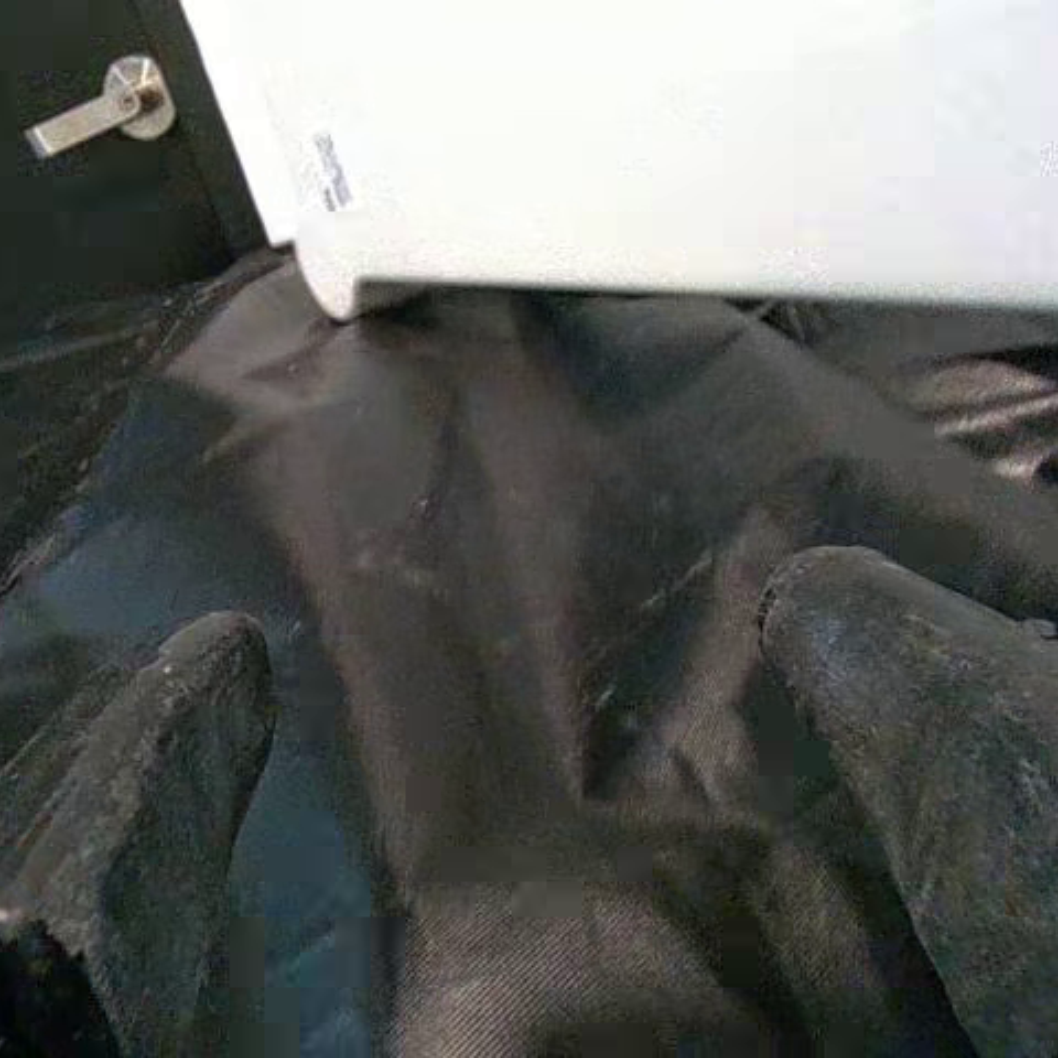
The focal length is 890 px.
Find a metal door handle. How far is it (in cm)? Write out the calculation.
Pixel: (100, 109)
Opposite edges: (25, 135), (167, 88)
Size in the image = sqrt((167 - 25)^2 + (135 - 88)^2) = 150 px
Real size ≈ 12.4 cm
Depth = focal length * real size / size in the image = 890 * 12.4 / 150 = 73.6 cm
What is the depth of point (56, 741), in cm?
7.3
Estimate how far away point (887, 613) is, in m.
0.085
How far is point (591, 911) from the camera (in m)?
0.115
